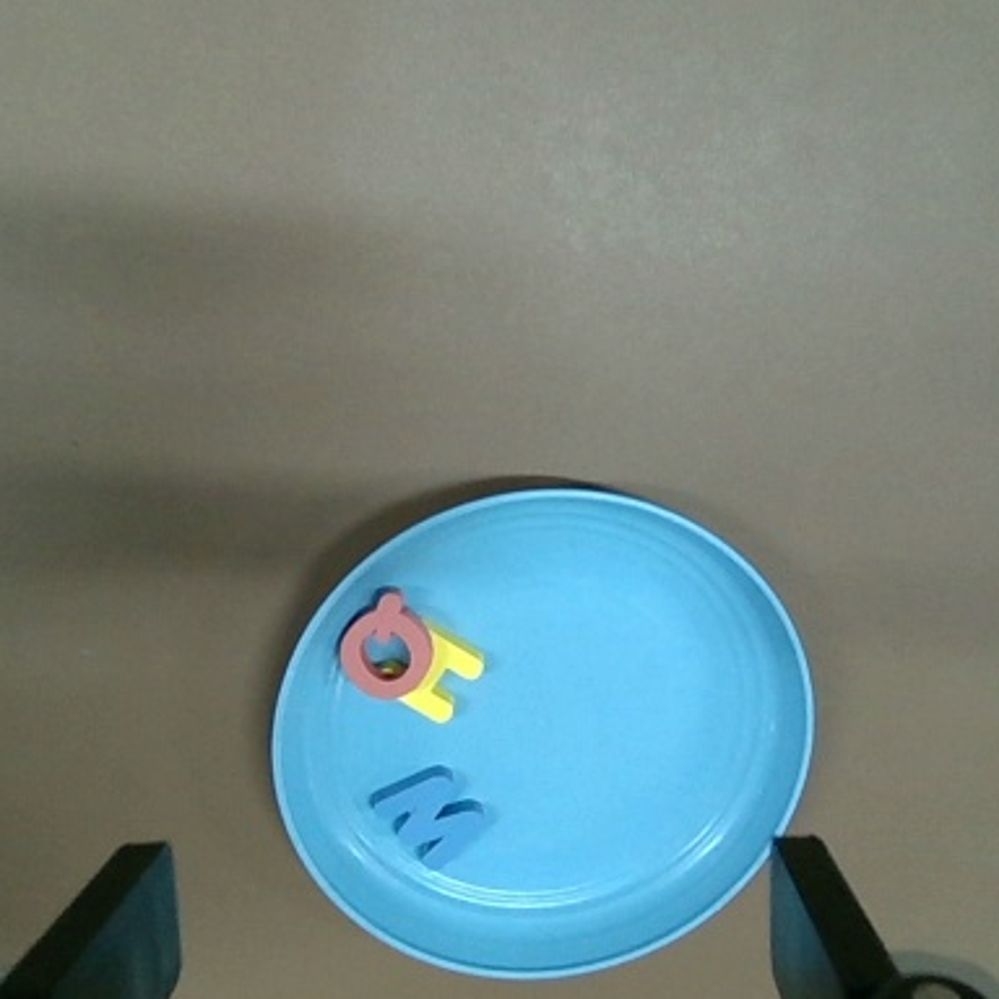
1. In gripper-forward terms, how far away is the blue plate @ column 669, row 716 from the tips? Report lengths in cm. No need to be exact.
about 22 cm
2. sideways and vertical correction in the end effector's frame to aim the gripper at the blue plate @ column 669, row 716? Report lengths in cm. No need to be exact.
right by 6 cm and down by 6 cm
